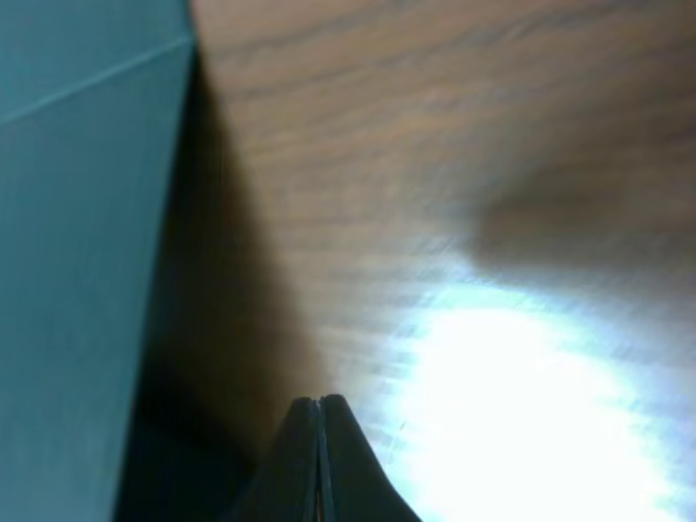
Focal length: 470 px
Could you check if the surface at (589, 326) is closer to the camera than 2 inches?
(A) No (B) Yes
(A)
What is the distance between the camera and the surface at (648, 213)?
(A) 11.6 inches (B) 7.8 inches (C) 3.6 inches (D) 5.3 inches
(C)
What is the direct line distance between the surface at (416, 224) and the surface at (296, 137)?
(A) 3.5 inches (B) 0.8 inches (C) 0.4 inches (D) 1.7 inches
(D)
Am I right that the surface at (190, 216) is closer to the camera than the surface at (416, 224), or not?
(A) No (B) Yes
(A)
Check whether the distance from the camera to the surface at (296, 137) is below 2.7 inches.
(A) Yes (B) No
(B)
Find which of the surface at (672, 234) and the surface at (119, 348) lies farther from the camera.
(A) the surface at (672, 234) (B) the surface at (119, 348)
(B)
